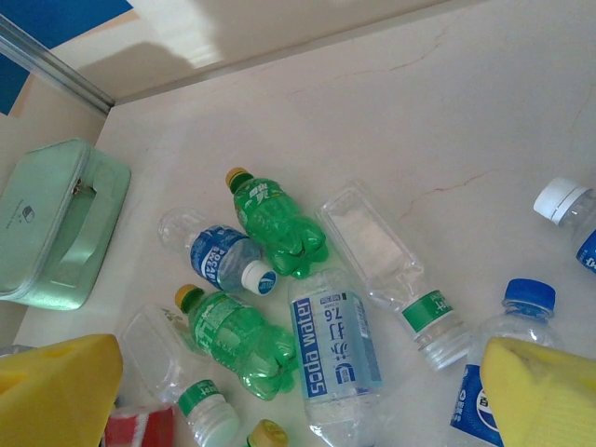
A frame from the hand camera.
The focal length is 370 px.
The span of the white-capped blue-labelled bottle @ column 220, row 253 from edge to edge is 5.8 centimetres.
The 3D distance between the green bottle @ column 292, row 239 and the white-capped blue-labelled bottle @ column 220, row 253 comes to 8.0 centimetres.
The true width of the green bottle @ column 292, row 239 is 5.6 centimetres.
